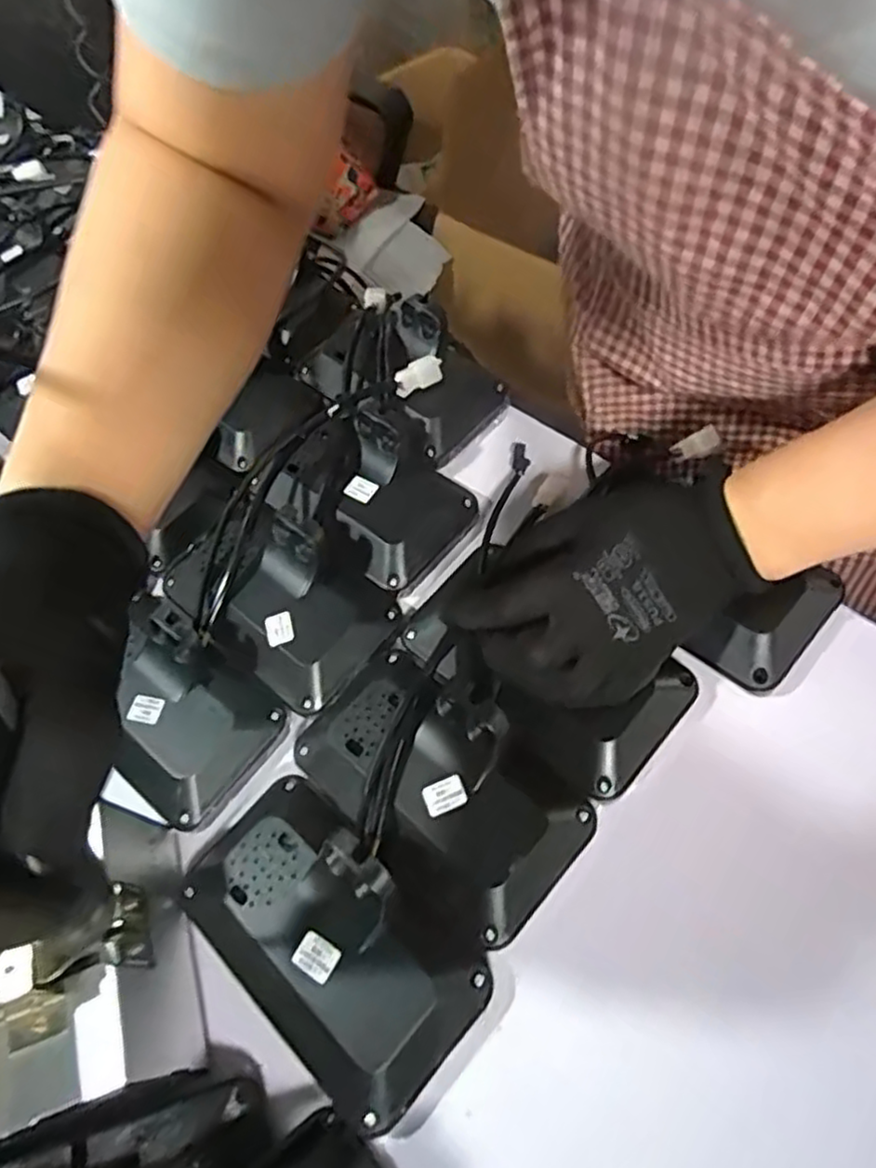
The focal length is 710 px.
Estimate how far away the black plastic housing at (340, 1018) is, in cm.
34.9
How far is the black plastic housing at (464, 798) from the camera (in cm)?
37.4
